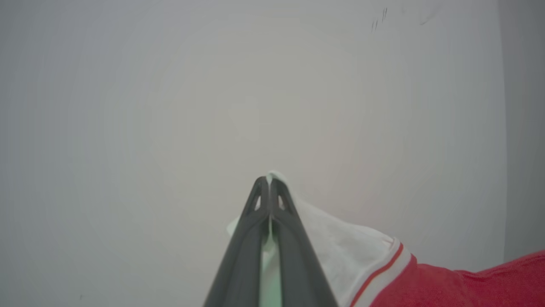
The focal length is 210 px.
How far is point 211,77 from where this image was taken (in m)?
0.321

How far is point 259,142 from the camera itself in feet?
1.092
